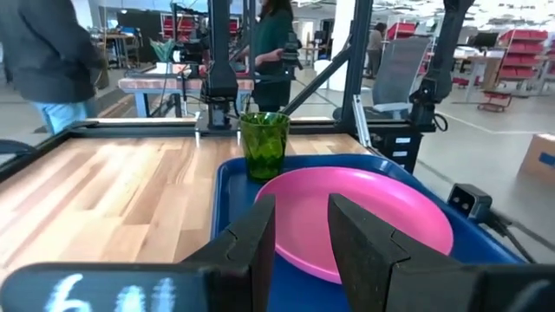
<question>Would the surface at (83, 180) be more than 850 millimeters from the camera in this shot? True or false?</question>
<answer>false</answer>
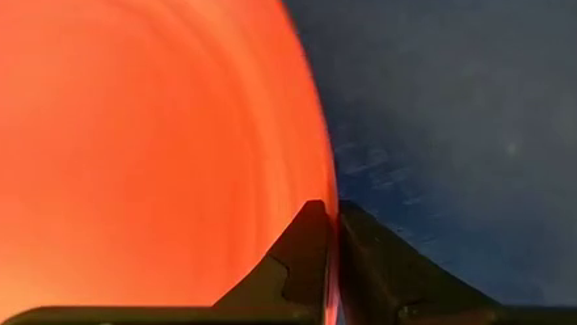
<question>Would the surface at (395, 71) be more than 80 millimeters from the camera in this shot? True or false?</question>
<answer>true</answer>
